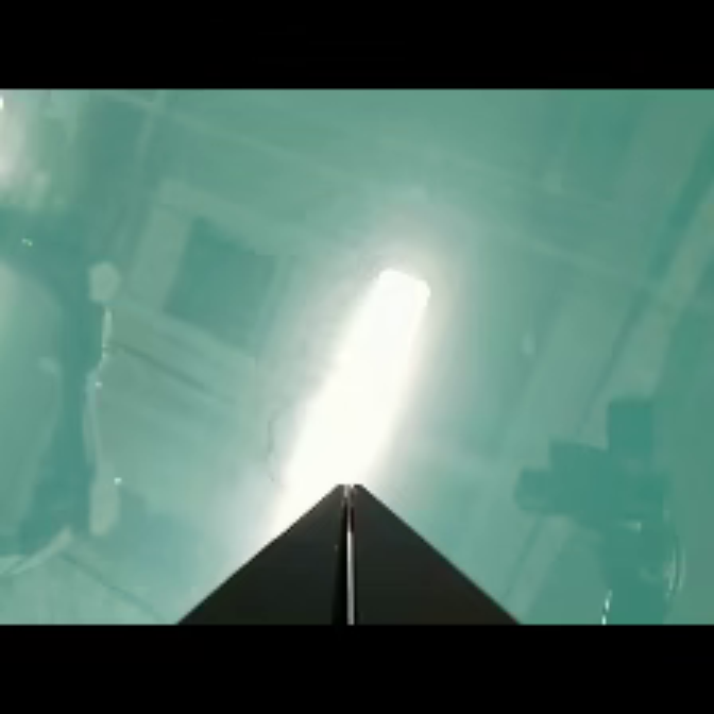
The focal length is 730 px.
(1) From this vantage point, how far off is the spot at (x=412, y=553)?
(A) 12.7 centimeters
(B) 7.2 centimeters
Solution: A
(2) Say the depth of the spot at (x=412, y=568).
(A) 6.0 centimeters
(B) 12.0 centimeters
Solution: B
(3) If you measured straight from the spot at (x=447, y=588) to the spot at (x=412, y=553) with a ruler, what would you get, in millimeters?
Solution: 14 millimeters.
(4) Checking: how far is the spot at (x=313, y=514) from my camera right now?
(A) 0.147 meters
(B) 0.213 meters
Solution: A
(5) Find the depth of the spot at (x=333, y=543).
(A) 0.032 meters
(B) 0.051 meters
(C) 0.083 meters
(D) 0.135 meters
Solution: D
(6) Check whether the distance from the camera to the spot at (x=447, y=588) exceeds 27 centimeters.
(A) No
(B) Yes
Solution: A
